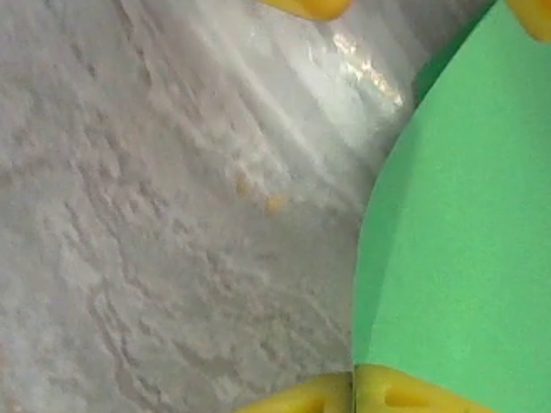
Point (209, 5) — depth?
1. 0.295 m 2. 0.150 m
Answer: 2
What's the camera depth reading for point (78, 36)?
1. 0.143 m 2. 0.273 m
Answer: 1
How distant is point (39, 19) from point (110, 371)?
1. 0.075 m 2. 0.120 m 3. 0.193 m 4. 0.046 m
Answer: 1
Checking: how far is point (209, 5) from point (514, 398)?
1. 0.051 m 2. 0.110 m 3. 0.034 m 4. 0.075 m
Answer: 2
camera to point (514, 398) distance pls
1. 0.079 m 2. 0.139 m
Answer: 2
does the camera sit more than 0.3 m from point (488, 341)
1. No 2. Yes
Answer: 1
